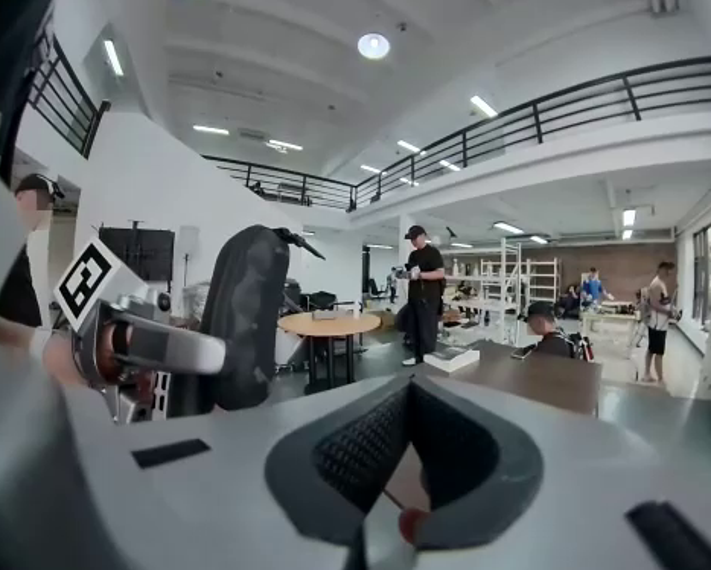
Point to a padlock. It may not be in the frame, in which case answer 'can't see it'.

can't see it

Can the camera see the table right now? Yes or no?

Yes.

Point (606, 203) — depth in m?

2.26 meters.

Between point (474, 60) and point (407, 221), what's the distance in m?

3.42 meters.

